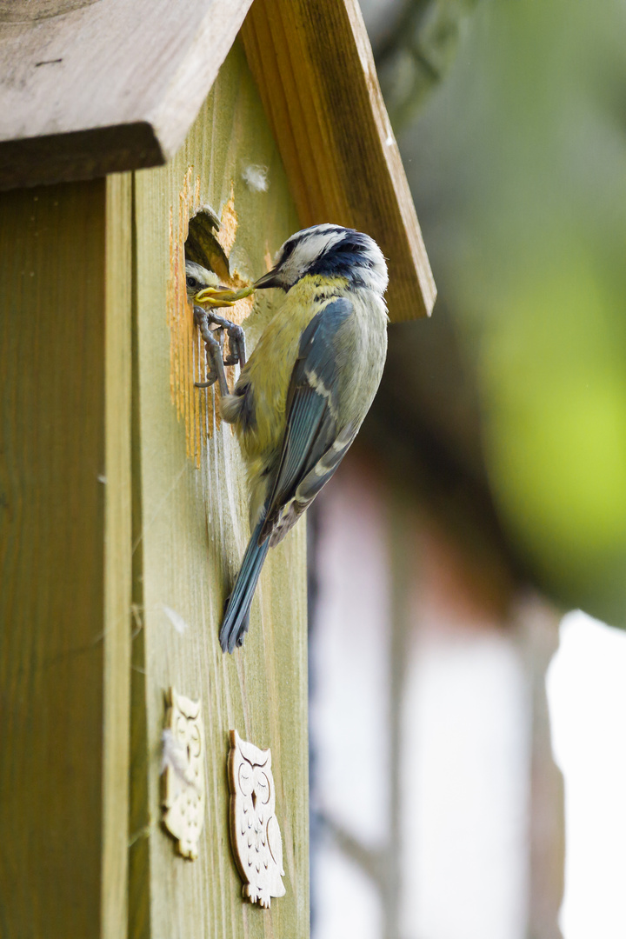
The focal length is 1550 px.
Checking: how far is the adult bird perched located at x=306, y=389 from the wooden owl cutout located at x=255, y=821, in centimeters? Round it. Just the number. 11
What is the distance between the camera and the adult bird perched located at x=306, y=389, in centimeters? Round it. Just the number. 40
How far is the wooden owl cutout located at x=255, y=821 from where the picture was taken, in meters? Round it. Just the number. 0.37
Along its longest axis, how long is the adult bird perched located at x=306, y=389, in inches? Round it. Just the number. 4
